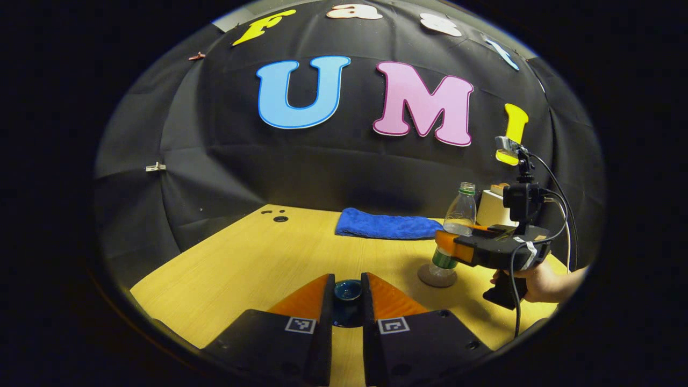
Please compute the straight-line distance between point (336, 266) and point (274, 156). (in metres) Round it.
0.48 m.

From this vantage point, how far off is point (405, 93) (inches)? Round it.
17 in.

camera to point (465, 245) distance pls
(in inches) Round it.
7 in.

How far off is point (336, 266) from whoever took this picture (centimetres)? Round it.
34 cm.

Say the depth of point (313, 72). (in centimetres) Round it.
42 cm.

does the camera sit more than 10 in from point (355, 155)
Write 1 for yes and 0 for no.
1

